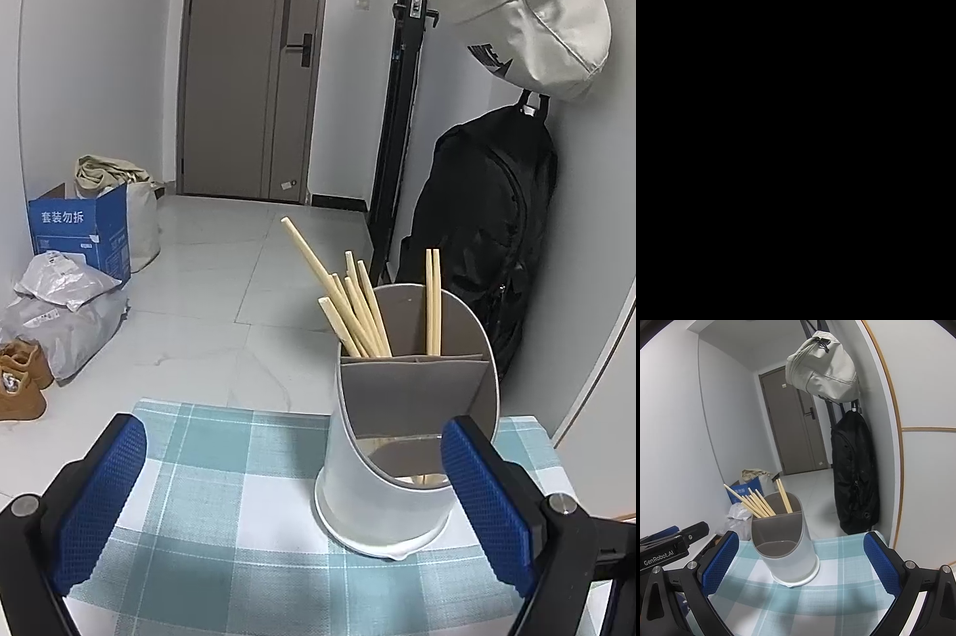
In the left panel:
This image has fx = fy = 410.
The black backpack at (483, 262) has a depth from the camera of 473 millimeters.
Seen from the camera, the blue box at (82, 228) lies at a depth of 1120 millimeters.
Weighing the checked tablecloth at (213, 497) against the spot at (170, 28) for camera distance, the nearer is the checked tablecloth at (213, 497).
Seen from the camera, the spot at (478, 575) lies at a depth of 260 millimeters.
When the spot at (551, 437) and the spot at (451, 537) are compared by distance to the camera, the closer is the spot at (451, 537).
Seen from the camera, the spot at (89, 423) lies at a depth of 843 millimeters.
